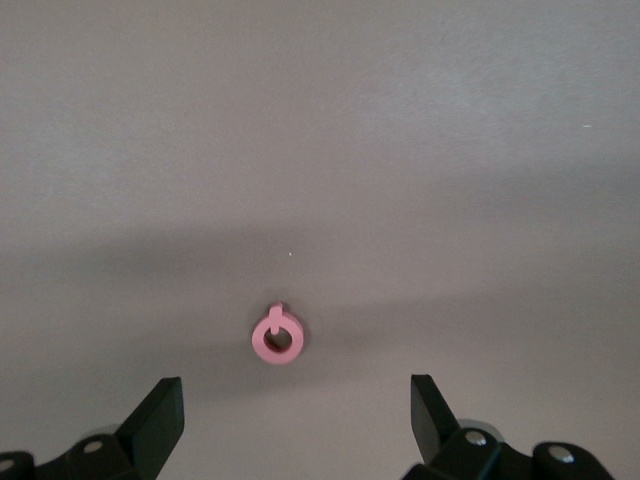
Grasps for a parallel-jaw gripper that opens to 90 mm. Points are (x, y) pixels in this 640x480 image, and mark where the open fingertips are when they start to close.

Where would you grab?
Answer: [[239, 323], [319, 346]]

